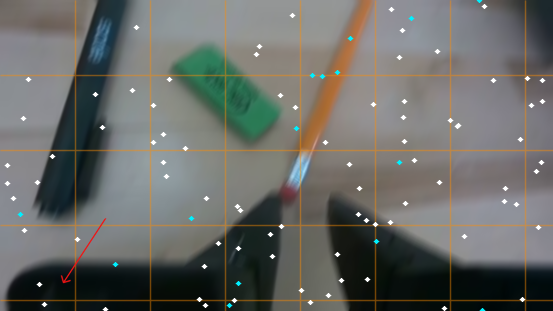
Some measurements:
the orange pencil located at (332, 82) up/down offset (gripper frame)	0.04 m up
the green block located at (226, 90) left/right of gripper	left
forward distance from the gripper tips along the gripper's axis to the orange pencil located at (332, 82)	0.03 m
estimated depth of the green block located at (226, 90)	0.11 m
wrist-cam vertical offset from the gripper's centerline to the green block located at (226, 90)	0.04 m up
